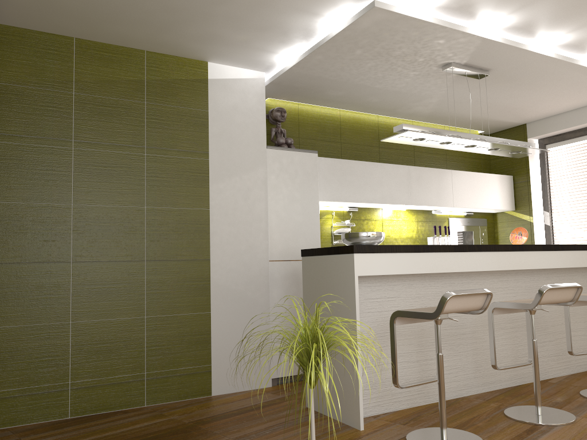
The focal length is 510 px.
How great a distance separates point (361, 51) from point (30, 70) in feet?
8.00

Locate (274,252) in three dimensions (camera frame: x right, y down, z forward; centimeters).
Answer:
(-17, 29, 444)

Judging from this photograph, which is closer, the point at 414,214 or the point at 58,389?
the point at 58,389

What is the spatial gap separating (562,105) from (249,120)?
11.4 feet

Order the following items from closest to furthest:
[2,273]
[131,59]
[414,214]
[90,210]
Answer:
[2,273], [90,210], [131,59], [414,214]

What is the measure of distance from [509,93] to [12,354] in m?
4.85

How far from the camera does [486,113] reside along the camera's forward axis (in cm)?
570

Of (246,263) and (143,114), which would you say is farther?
(246,263)

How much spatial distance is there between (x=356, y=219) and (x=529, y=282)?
1.85 meters

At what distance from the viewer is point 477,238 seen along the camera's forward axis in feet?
20.9

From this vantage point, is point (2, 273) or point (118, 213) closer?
point (2, 273)

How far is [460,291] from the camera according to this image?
8.96 ft

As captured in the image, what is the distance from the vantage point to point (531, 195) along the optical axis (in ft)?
20.0

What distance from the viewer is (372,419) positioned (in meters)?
3.33

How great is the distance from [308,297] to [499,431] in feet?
4.81

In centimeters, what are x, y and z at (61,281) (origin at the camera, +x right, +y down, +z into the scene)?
(-164, 43, 359)

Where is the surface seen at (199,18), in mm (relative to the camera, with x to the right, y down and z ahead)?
(-653, -1409, 3544)

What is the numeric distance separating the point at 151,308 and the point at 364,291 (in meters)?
1.63

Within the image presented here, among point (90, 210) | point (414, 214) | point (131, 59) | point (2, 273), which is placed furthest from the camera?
point (414, 214)

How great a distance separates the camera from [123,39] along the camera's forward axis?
3.84 meters

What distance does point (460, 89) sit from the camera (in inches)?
193

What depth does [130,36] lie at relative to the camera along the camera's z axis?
12.5ft

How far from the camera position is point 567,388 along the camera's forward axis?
3997 mm
